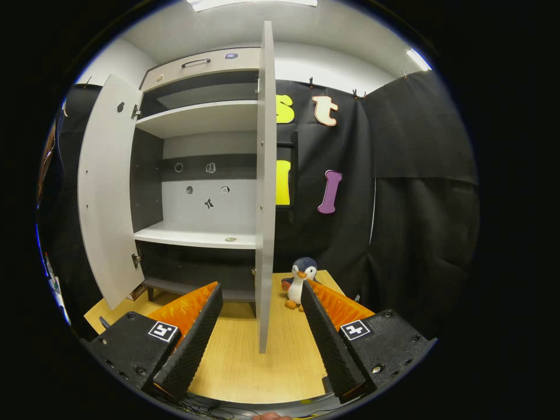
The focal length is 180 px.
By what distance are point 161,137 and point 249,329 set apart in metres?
0.97

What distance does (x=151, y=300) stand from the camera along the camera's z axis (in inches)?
18.88

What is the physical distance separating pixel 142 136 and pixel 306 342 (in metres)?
1.03

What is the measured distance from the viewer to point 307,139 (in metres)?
0.91

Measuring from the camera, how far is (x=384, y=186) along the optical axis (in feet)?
3.04

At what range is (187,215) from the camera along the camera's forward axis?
2.447ft

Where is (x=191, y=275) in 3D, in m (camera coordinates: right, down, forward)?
(-0.360, 0.303, 0.611)

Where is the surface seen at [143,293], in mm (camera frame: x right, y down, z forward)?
(-593, 410, 509)

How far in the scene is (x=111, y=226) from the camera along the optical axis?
1.132 ft

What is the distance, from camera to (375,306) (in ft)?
2.83

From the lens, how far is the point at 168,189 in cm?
71.0

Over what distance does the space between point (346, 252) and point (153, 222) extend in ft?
3.63

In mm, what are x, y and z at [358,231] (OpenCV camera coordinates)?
(506, 145, 1037)

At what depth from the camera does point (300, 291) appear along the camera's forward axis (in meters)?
0.57

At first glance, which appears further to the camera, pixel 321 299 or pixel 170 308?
pixel 321 299

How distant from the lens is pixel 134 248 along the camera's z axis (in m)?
0.47

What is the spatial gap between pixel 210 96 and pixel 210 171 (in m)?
0.41

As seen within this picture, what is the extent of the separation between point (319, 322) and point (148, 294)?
752 mm

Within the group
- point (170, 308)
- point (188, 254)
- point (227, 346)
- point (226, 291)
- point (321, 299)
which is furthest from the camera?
point (188, 254)

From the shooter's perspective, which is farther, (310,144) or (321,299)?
(310,144)

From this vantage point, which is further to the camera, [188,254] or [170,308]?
[188,254]

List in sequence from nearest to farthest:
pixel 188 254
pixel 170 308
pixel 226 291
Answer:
1. pixel 170 308
2. pixel 226 291
3. pixel 188 254

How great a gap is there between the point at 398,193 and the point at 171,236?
3.717ft
